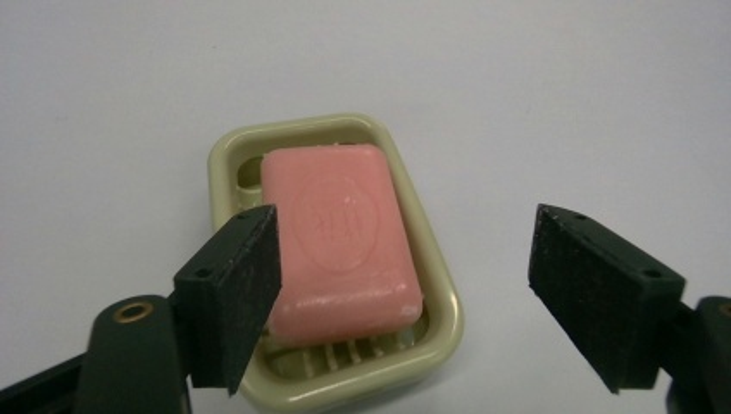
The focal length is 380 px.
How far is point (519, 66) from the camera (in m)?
0.270
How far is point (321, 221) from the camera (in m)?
0.137
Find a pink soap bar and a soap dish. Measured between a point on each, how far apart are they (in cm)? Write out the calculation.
Pink soap bar: pixel (350, 292), depth ≈ 12.5 cm
Soap dish: pixel (311, 378), depth ≈ 12.4 cm
Offset across the image ≈ 3.1 cm
Depth offset = 12.5 - 12.4 = 0.1 cm
Distance = √(offset across the image² + depth offset²) = √(3.1² + 0.1²) = 3.1 cm
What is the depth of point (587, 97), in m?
0.260
